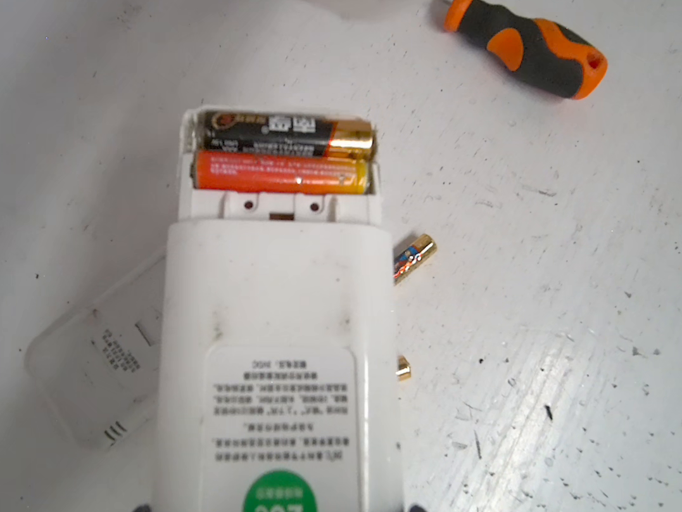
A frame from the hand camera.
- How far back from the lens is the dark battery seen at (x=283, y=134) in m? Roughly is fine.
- approx. 0.11 metres
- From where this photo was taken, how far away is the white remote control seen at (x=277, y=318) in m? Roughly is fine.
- approx. 0.09 metres
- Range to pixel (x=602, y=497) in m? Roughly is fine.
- approx. 0.20 metres
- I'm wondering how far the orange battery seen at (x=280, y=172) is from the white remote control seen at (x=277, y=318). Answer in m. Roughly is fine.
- approx. 0.03 metres
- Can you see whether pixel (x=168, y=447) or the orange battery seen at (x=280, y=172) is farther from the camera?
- the orange battery seen at (x=280, y=172)
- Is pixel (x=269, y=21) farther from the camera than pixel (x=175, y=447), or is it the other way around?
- pixel (x=269, y=21)
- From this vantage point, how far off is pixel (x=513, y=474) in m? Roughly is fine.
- approx. 0.20 metres
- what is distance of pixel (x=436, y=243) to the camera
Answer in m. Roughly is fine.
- approx. 0.22 metres
